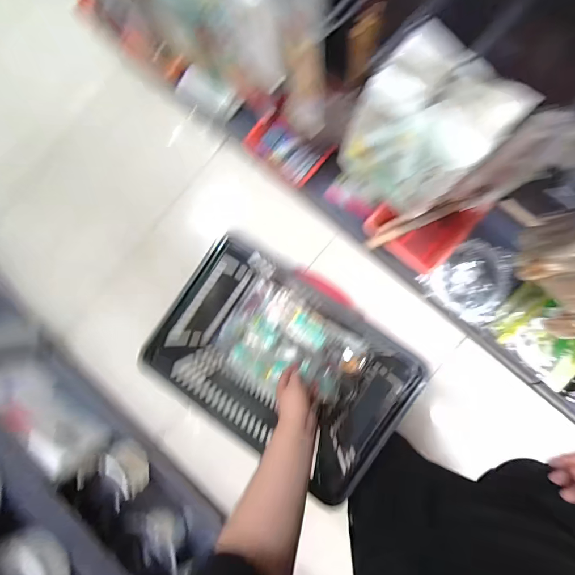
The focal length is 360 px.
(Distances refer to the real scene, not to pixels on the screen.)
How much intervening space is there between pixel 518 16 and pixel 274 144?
2.453 ft

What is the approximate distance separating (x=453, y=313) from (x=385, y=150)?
67.5 centimetres

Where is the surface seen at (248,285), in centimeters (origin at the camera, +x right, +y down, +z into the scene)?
(-10.1, -0.5, 92.6)

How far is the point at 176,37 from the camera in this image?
109.5 centimetres

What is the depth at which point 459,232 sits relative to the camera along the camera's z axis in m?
1.174

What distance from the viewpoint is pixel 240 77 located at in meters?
1.125

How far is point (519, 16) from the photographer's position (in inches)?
28.46

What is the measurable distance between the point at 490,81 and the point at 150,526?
1.472 meters

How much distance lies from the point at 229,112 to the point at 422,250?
0.823 m

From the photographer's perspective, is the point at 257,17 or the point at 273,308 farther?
the point at 273,308

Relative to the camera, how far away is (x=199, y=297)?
2.454ft

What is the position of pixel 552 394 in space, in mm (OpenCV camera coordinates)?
(834, 336, 1133)

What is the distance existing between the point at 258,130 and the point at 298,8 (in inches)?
23.98

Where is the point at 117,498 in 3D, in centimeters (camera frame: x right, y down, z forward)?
(-51.4, 63.9, 109.1)

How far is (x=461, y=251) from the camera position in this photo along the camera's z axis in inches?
46.61

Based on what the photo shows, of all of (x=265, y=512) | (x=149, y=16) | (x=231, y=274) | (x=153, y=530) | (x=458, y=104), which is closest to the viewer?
(x=265, y=512)

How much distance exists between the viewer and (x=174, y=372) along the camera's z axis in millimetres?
725

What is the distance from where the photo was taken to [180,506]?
50.57 inches

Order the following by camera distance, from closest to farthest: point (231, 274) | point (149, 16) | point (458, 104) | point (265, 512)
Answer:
1. point (265, 512)
2. point (458, 104)
3. point (231, 274)
4. point (149, 16)

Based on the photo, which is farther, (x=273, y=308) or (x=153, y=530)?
(x=153, y=530)

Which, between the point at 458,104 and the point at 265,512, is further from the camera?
the point at 458,104

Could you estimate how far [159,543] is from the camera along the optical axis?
46.33 inches

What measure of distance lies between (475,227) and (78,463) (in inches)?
56.96
